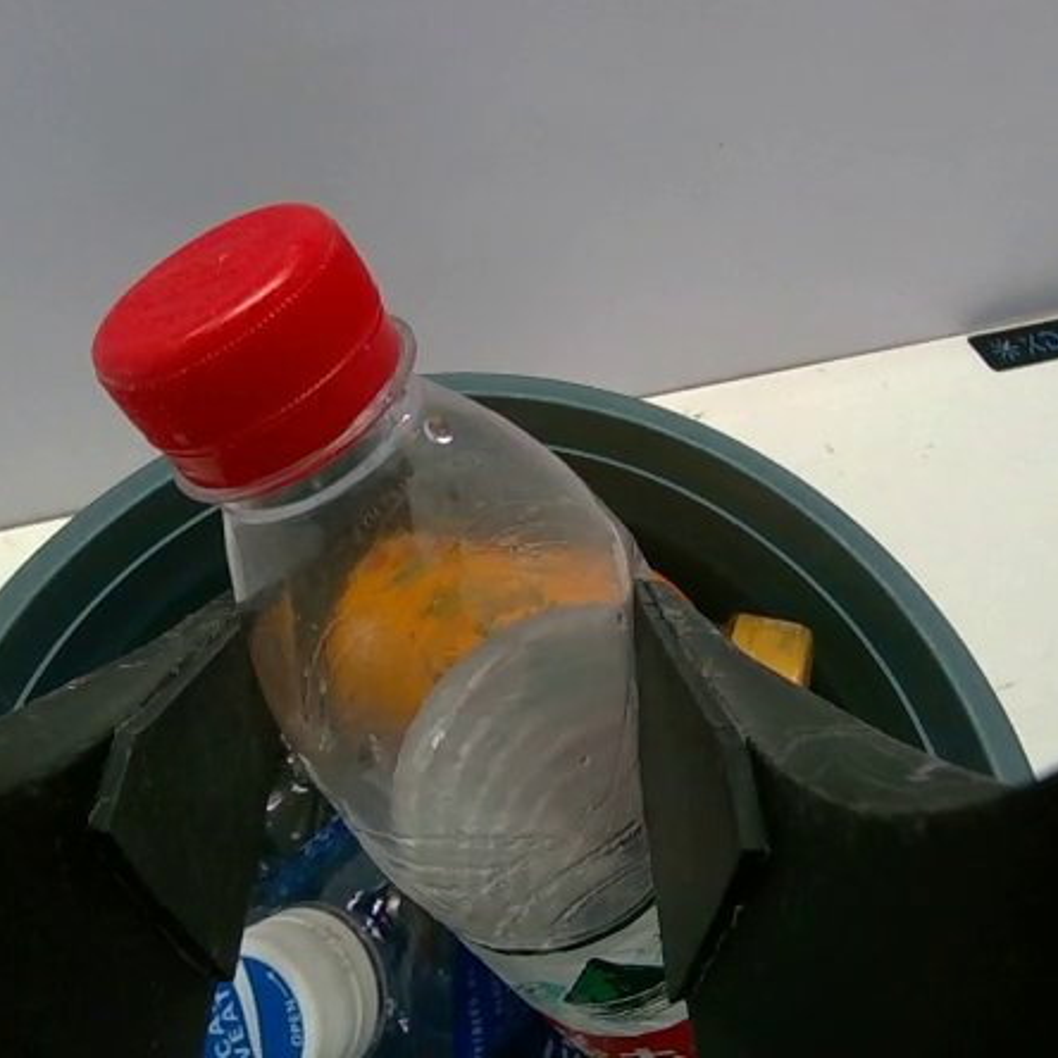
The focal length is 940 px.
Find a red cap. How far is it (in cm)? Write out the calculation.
Pixel: (249, 353)
Edge pixels: (149, 438), (361, 261)
Apparent size = √((361 - 149)² + (438 - 261)²) = 276 px
Physical size ≈ 3.1 cm
Depth = focal length × physical size / apparent size = 940 × 3.1 / 276 = 10.6 cm
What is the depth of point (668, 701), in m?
0.111
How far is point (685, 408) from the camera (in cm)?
57.7
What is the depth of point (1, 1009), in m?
0.067
